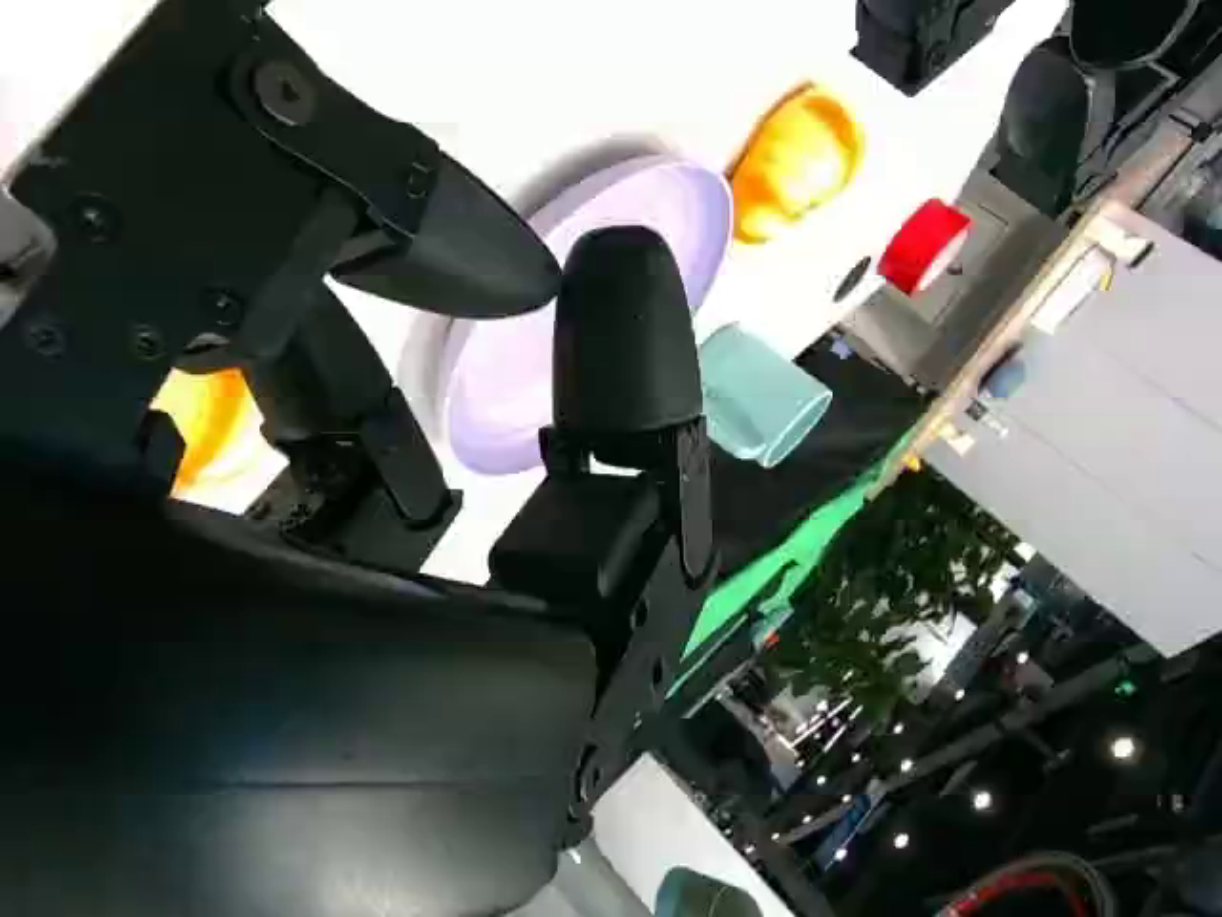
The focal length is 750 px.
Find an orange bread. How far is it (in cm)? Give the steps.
Pixel: (793, 157)
Edges: (733, 215), (851, 112)
Size in pixels = sqrt((851 - 733)^2 + (215 - 112)^2) = 157 px
Real size ≈ 8.2 cm
Depth = focal length * real size / size in pixels = 750 * 8.2 / 157 = 39.2 cm
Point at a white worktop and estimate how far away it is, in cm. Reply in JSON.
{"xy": [573, 77], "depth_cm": 27.8}
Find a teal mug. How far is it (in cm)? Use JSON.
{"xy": [762, 407], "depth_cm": 56.3}
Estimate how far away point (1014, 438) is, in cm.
227.8
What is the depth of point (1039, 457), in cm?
225.3
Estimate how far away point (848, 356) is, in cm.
126.0
